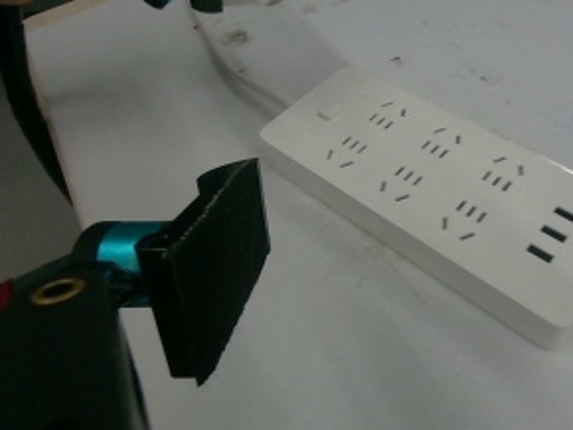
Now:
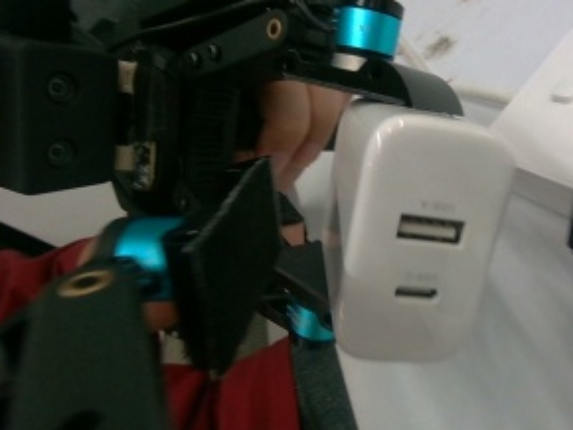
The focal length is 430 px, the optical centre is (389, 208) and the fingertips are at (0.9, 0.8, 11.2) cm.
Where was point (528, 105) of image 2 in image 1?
[301, 114]
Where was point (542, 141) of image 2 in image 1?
[306, 141]
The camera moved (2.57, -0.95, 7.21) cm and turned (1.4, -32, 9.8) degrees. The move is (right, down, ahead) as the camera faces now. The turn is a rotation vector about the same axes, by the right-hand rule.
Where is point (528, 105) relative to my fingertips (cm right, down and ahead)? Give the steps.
In image 1: (301, 114)
Lens distortion: small, but the parallax is too slight for a reliable depth
Estimated depth ≈ 20.3 cm
Right of the camera = (x - centre x) · depth / focal length = (528 - 389) · 20.3 / 430 = 6.6 cm
Down from the camera = (y - centre y) · depth / focal length = (105 - 208) · 20.3 / 430 = -4.9 cm
From the fingertips = (right, down, depth) - fingertips = (6.6, -4.9, 20.3) - (0.9, 0.8, 11.2) = (5.7, -5.7, 9.1) cm
Between the fingers? no
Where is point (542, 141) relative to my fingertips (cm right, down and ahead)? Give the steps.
In image 1: (306, 141)
Lens distortion: small
With the camera's turn undone = (306, 141) rotated by (-1.4, 32, -9.8) degrees = (543, 143)
Disparity in y = 143 - 141 = 2 px, too small to triangulate
Estimated depth ≈ 18.5 cm
Right of the camera = (x - centre x) · depth / focal length = (542 - 389) · 18.5 / 430 = 6.6 cm
Down from the camera = (y - centre y) · depth / focal length = (141 - 208) · 18.5 / 430 = -2.9 cm
From the fingertips = (right, down, depth) - fingertips = (6.6, -2.9, 18.5) - (0.9, 0.8, 11.2) = (5.7, -3.7, 7.3) cm
Between the fingers? no
